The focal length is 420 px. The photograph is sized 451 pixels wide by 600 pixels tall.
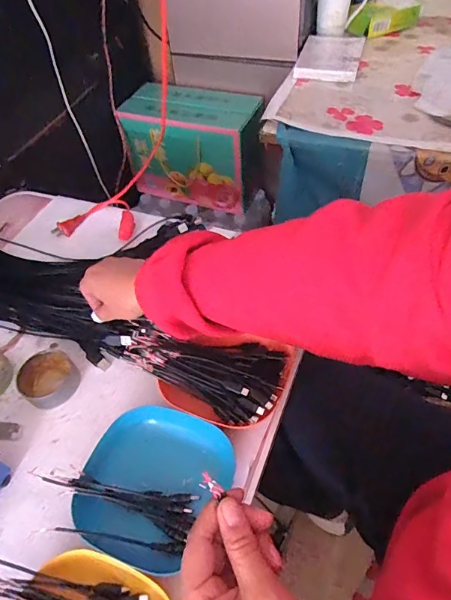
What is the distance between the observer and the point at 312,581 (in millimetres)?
772

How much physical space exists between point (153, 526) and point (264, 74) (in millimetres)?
948

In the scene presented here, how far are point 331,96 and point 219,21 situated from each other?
32.1 cm

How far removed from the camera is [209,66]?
99.2 cm

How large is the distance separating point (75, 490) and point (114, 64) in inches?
35.59

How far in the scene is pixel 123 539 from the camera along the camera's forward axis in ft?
1.22

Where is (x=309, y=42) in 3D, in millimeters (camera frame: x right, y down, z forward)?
(185, -571, 928)

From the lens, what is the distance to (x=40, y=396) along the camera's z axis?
48.4 centimetres

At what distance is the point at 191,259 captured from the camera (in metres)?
0.39

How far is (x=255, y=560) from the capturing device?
0.863ft

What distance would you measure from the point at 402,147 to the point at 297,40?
40.0 cm

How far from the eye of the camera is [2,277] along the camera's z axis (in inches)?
23.43

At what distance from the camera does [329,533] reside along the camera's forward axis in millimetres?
821

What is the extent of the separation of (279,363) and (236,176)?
0.65 meters

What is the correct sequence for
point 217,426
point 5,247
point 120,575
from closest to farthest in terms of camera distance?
point 120,575 → point 217,426 → point 5,247

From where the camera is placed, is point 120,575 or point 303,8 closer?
point 120,575

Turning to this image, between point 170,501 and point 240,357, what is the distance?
0.16 metres

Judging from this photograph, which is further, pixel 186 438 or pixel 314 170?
pixel 314 170

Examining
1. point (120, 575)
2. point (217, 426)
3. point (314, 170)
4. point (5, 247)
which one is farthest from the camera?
point (314, 170)

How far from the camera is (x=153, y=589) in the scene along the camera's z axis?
0.35m

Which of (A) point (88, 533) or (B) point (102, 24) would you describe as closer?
(A) point (88, 533)

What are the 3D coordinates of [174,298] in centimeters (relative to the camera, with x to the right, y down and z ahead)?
(-4.9, -0.2, 40.4)

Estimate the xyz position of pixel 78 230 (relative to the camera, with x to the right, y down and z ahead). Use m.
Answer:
(-0.234, -0.111, 0.666)
